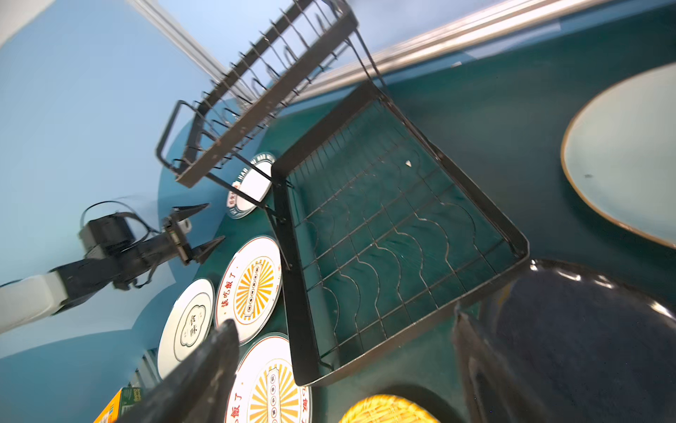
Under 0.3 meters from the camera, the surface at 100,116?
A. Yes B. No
B
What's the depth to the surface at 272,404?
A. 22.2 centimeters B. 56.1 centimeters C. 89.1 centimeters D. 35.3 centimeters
D
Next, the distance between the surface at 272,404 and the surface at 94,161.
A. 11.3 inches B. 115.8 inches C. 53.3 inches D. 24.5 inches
D
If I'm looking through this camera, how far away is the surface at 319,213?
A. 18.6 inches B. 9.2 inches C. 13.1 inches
A
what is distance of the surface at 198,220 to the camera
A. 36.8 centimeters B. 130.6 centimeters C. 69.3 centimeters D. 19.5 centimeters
C
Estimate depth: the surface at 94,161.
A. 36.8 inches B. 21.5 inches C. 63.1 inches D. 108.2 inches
B
